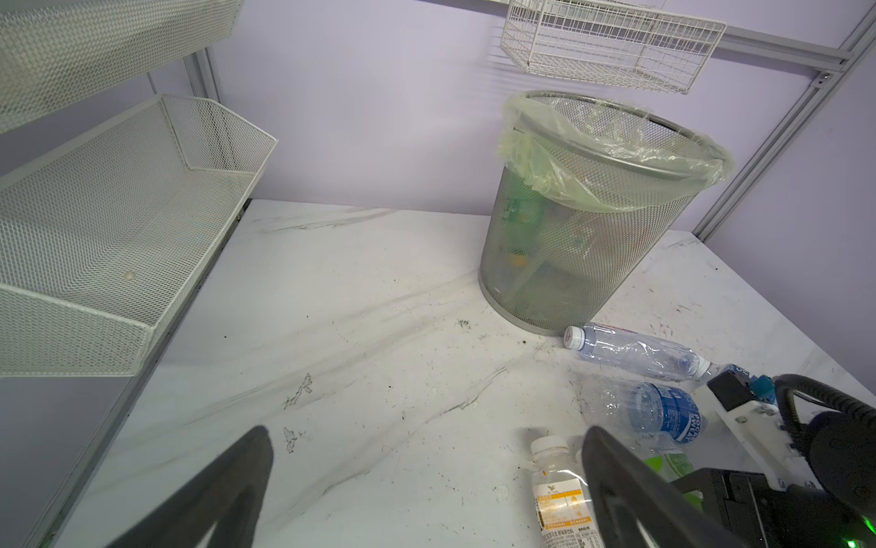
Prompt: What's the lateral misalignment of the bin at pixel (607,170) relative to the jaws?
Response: About 183 mm right.

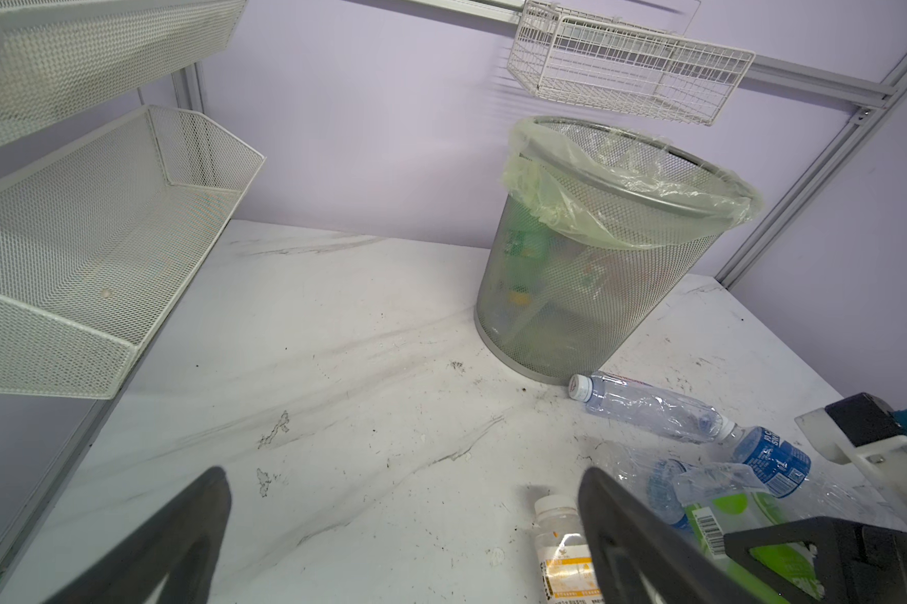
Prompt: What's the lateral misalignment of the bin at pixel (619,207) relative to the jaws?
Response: About 204 mm right.

